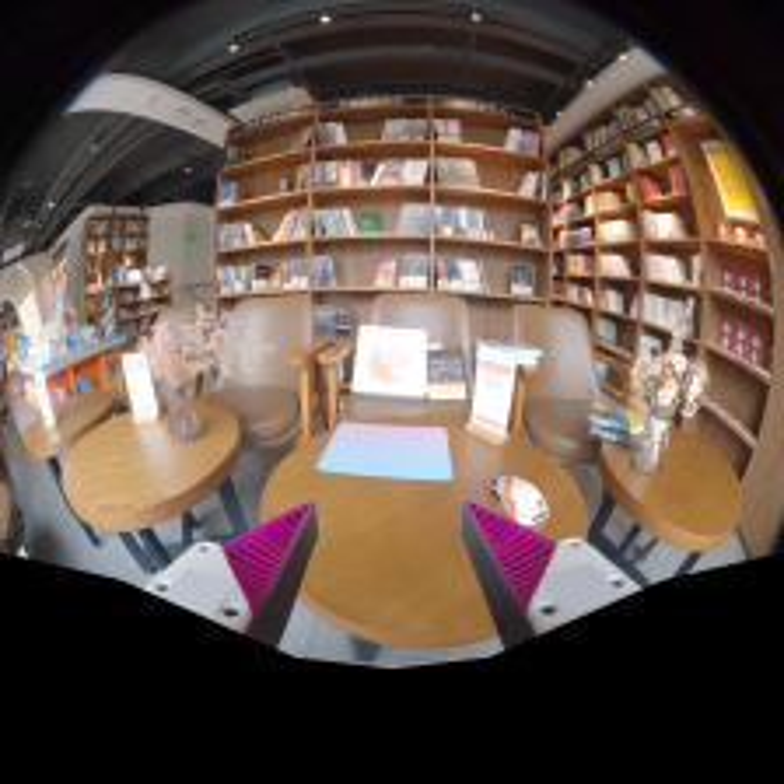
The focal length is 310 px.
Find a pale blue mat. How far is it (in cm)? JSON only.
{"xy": [386, 449], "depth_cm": 64.6}
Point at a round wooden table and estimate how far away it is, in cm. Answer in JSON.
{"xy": [351, 561], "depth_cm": 36.8}
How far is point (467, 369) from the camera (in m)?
1.22
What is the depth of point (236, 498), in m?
0.79
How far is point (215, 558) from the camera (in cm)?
8.4
